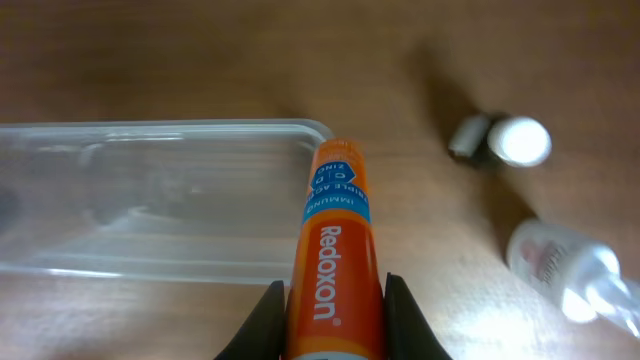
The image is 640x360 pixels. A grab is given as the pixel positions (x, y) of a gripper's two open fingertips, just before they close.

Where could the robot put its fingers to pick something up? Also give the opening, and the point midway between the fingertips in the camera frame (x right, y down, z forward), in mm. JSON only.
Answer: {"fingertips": [[503, 177], [505, 105]], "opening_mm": 55, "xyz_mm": [144, -28, 248]}

